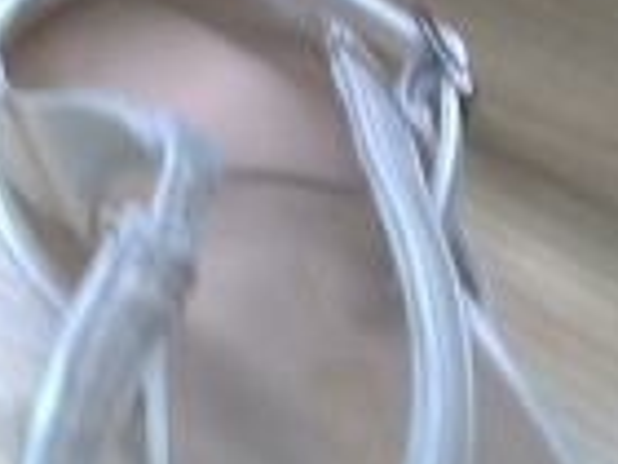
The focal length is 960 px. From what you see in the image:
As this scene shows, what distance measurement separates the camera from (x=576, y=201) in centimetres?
21.0

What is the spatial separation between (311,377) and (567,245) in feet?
0.21

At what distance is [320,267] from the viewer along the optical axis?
18.9 centimetres

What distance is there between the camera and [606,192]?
0.21m

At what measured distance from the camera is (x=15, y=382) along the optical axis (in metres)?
0.18

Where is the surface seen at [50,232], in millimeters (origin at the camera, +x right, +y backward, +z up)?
(-54, -200, 0)

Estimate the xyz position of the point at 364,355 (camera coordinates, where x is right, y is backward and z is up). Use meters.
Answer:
(0.010, -0.180, -0.022)

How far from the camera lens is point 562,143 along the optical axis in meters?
0.22

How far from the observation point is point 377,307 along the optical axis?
185mm

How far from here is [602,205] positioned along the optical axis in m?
0.21

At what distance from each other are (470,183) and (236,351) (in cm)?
6.6

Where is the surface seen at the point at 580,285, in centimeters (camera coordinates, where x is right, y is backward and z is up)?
(5.4, -19.9, -1.0)

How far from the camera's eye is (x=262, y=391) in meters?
0.18

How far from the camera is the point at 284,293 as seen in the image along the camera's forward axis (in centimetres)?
18.6
